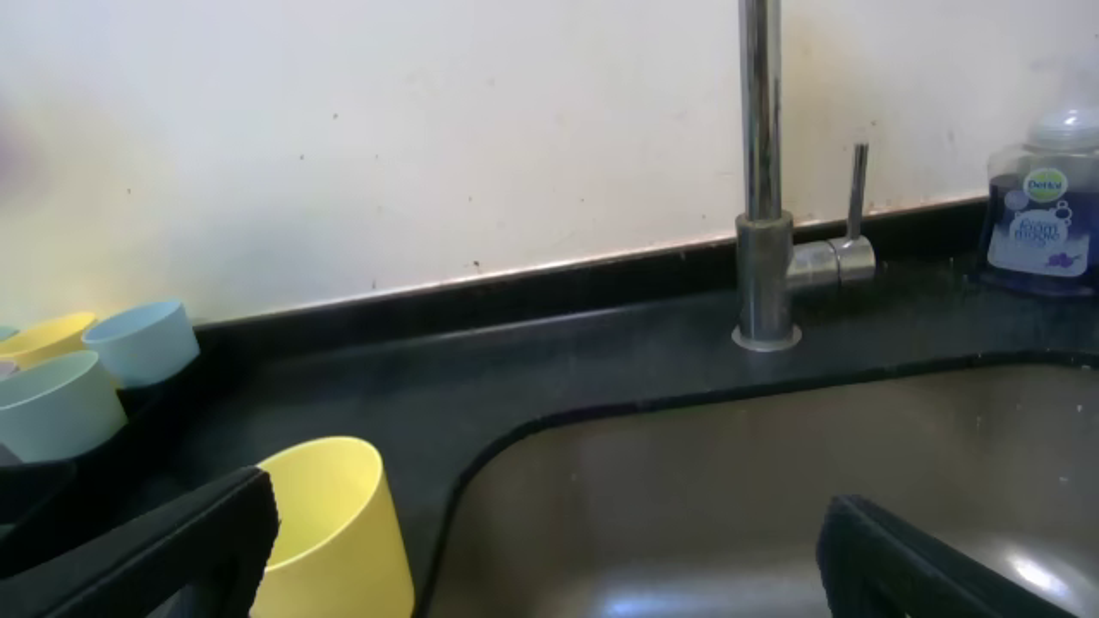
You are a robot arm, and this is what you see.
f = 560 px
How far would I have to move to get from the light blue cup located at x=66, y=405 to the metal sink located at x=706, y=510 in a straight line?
roughly 459 mm
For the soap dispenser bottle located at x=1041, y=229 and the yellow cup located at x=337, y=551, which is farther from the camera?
the soap dispenser bottle
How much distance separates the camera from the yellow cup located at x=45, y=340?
roughly 498 mm
